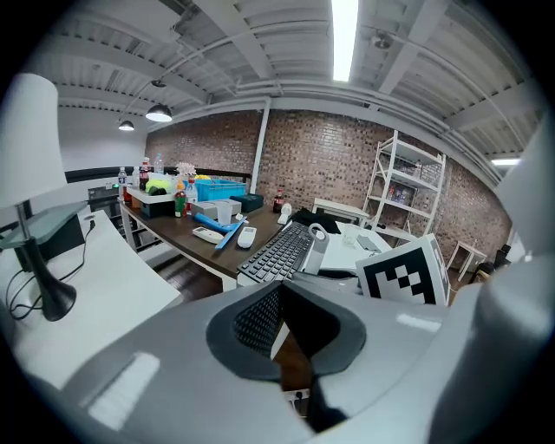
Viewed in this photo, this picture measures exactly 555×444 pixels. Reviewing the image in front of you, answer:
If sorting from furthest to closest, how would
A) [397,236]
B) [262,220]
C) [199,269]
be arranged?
[397,236], [199,269], [262,220]

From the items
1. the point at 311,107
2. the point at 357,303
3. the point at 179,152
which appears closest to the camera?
the point at 357,303

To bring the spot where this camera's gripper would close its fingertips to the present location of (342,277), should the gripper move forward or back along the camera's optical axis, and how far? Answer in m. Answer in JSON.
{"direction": "forward", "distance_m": 0.076}

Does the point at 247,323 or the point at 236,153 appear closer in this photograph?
the point at 247,323

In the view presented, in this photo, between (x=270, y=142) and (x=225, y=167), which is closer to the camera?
(x=270, y=142)

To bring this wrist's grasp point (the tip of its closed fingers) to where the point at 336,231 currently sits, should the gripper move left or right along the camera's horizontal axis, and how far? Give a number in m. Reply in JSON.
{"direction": "right", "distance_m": 0.306}

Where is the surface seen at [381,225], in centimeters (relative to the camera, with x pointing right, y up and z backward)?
(149.1, -11.4, -161.0)

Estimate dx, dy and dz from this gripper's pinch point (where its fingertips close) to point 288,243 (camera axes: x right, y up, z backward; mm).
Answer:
(24, -30, -316)

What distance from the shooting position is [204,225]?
1.611ft

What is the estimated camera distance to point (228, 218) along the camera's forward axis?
0.546 m

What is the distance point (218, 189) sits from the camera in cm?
71.8

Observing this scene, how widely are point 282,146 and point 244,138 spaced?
833 millimetres

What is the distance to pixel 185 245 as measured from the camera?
347 millimetres

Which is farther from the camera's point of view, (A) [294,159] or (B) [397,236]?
(A) [294,159]

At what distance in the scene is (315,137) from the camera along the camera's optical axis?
2044mm

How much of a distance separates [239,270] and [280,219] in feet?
1.455

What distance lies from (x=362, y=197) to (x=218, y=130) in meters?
3.263

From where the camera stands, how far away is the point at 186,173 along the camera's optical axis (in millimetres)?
988

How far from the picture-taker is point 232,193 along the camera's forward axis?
850 mm

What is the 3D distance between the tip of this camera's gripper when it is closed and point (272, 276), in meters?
0.180

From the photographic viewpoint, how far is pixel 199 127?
253.0 cm

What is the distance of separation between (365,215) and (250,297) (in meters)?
1.988

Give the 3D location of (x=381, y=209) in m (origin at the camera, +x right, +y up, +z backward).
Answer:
(1.389, 0.118, -1.500)

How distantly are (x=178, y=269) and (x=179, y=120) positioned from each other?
12.990ft

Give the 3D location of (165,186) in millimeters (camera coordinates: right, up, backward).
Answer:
(-568, 161, -523)

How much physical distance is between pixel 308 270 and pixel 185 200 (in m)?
0.613

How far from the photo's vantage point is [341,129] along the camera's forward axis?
189.5 centimetres
